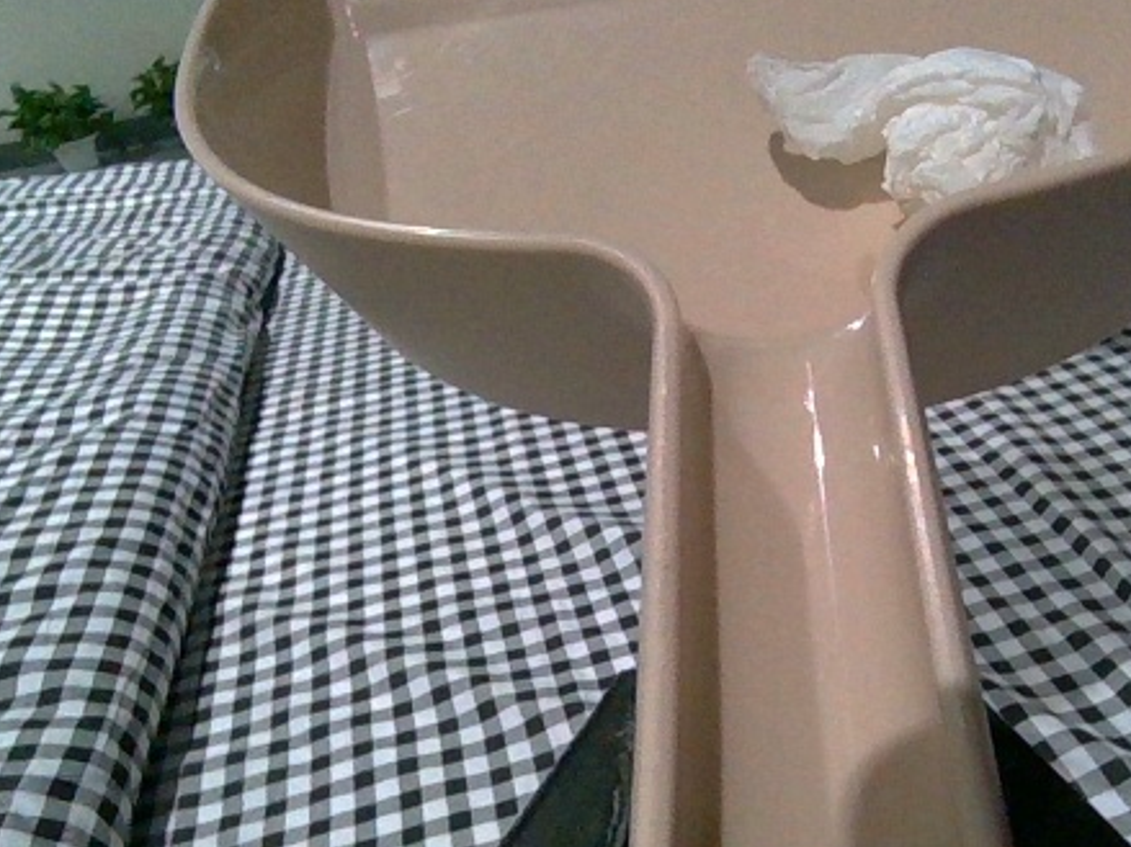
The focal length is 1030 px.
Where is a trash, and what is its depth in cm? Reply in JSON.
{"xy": [931, 111], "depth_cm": 20.2}
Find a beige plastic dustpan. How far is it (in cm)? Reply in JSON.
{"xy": [524, 145], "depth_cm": 23.0}
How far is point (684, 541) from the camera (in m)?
0.095
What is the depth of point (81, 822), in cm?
42.1
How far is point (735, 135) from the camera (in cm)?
22.0
